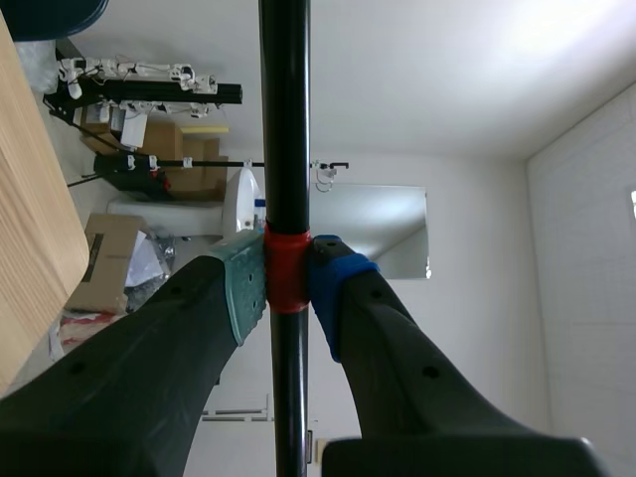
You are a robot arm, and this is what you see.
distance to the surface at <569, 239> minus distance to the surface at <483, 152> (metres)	-0.3
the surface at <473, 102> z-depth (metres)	2.0
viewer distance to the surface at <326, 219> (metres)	2.6
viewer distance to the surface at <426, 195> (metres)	2.6
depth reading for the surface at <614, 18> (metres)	1.4
